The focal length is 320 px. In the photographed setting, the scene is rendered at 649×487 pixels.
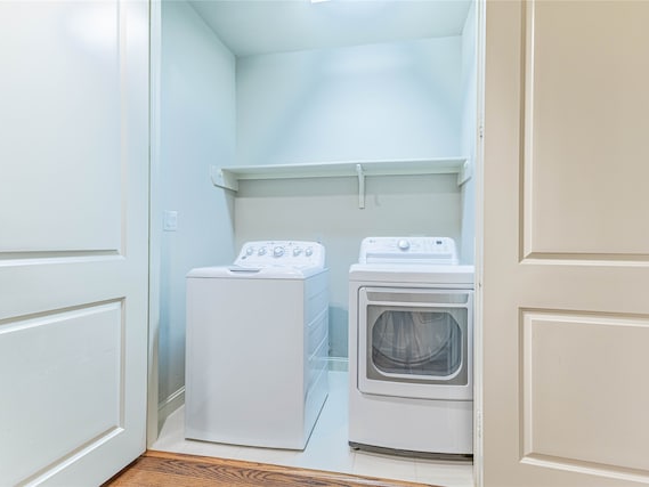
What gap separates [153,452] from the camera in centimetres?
152

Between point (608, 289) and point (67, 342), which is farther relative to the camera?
point (67, 342)

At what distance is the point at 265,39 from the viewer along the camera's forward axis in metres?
2.40

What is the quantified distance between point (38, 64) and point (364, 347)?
156 cm

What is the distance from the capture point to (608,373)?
100 centimetres

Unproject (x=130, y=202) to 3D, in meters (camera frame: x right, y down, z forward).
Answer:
(-0.83, -0.18, 1.41)

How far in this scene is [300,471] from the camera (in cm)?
136

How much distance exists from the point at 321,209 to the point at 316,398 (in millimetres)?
1349

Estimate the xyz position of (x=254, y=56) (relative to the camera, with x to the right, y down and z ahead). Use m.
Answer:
(-0.56, -1.51, 2.61)

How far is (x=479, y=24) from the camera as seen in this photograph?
3.90ft

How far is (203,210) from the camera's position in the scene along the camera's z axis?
7.25 ft

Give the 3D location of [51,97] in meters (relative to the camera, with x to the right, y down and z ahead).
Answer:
(-0.89, -0.48, 1.09)

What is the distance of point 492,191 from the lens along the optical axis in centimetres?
110

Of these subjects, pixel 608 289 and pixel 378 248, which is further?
pixel 378 248

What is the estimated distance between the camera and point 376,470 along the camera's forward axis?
4.46 ft

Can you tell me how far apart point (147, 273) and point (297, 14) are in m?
1.86

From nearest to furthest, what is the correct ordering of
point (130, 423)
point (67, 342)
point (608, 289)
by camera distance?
point (608, 289) → point (67, 342) → point (130, 423)

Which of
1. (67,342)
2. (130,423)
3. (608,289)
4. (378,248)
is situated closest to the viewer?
(608,289)

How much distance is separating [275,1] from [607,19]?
1.79 m

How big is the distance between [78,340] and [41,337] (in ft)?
0.41

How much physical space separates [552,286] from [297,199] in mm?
1868

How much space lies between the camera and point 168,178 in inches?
73.6

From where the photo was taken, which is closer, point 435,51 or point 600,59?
point 600,59
